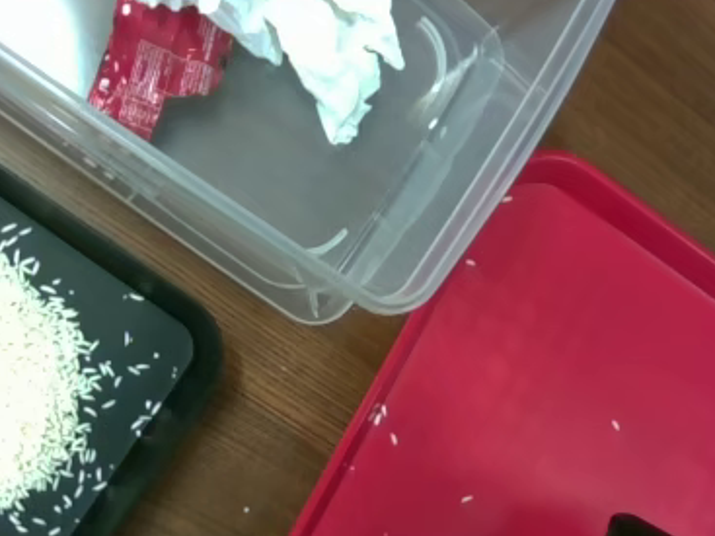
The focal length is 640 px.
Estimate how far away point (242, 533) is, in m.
0.315
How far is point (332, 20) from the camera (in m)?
0.294
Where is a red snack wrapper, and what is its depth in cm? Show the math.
Pixel: (168, 47)
Opposite edges: (111, 33), (206, 95)
Size in the image = √((206 − 111)² + (95 − 33)²) = 113 px
True size ≈ 4.9 cm
Depth = focal length × true size ÷ size in the image = 640 × 4.9 ÷ 113 = 27.8 cm
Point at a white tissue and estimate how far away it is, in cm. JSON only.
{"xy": [310, 16], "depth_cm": 29.1}
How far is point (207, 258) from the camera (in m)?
0.309
